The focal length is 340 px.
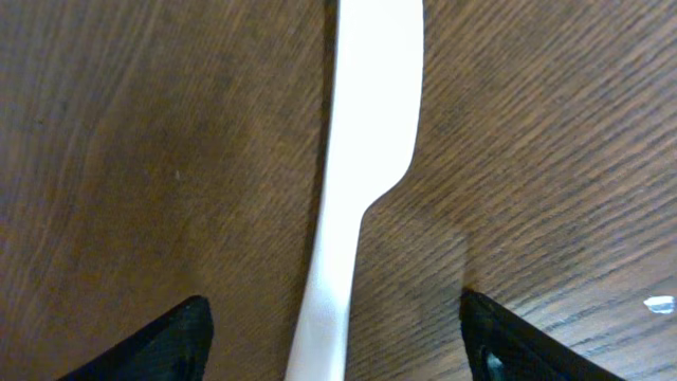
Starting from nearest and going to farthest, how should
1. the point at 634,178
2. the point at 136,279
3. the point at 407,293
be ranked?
the point at 634,178
the point at 407,293
the point at 136,279

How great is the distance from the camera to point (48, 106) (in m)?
0.131

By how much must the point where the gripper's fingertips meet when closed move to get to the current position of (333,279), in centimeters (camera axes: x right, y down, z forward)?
(-0.1, -0.6, 1.4)

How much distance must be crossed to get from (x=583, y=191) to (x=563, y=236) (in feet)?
0.040

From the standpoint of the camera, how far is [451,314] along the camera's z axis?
3.96 inches

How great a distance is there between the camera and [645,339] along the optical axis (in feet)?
0.277

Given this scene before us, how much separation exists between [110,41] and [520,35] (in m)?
0.122

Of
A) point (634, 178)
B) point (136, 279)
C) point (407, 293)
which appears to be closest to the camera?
point (634, 178)

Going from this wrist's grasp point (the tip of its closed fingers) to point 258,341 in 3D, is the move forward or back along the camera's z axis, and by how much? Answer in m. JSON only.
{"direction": "forward", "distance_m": 0.037}

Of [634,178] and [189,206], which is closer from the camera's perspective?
[634,178]

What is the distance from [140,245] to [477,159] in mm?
130

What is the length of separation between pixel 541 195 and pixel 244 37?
0.088 metres

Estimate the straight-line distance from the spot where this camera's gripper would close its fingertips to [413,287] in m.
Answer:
0.024

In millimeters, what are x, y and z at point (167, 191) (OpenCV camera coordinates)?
(-62, 0, 123)

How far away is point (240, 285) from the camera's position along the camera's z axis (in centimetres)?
12.6

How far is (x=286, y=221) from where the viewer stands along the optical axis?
110mm

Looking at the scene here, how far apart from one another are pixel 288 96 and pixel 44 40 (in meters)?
0.098

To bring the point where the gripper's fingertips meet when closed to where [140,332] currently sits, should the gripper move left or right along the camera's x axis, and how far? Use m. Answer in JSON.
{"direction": "left", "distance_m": 0.040}

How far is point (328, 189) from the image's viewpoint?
3.90 inches

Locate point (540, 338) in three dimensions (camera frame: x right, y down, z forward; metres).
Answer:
(0.039, 0.029, 0.067)

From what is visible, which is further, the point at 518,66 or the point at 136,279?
the point at 136,279

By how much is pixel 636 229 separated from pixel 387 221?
0.058 meters

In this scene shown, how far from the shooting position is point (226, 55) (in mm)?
99

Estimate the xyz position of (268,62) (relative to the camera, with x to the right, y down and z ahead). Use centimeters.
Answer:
(-2.0, -3.6, 9.5)

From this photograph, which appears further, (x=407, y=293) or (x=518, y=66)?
(x=407, y=293)

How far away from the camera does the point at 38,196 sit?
152 mm

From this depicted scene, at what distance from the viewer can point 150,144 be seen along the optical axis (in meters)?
0.119
